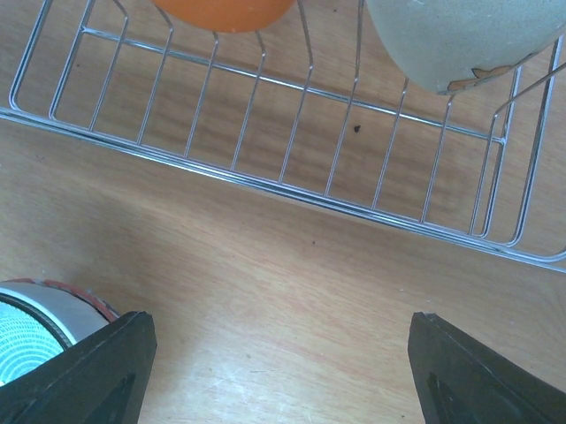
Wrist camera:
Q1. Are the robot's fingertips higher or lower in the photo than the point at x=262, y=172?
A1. Lower.

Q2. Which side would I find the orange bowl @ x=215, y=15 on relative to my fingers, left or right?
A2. Left.

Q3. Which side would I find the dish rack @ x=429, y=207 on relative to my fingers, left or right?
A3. Right.

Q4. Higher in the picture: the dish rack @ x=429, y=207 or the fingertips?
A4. The dish rack @ x=429, y=207.

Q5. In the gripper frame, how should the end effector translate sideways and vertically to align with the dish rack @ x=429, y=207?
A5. 10.0cm right, 3.0cm down.

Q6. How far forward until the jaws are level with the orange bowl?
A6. 12.5cm.

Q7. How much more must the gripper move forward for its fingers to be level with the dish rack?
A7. 14.4cm.

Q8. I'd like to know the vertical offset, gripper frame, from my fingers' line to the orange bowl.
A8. 8.4cm up.

